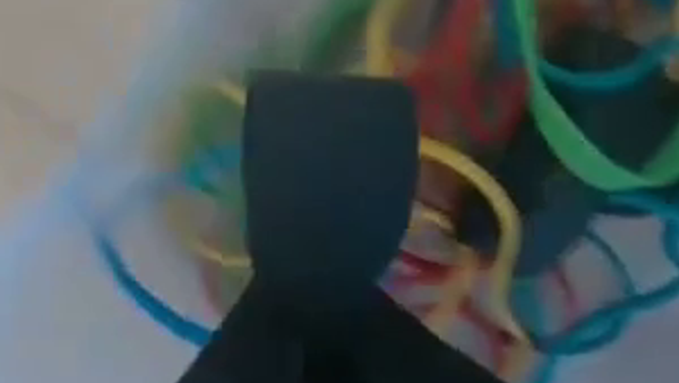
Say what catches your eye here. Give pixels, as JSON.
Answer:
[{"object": "clear bin", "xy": [66, 270]}]

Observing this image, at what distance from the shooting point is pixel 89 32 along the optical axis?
187 mm

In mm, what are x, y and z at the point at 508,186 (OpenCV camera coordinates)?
(33, -1, 157)

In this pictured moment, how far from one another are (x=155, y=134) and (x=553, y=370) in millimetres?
121

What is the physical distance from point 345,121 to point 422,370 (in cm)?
3.0

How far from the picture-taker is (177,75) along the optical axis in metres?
0.190

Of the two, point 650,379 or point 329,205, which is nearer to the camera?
point 329,205

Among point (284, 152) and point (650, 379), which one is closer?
point (284, 152)

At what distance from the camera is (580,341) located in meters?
0.201

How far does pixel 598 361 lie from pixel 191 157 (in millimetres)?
118

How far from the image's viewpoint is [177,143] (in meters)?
0.192

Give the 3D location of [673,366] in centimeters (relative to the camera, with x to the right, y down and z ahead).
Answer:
(8.4, 4.4, 20.5)

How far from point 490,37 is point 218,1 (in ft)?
0.234

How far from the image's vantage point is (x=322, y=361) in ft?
0.266

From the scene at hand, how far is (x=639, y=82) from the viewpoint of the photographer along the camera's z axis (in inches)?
5.91

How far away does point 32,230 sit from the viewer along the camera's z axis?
202 millimetres

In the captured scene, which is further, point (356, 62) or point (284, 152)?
point (356, 62)

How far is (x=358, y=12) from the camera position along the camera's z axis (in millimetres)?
179
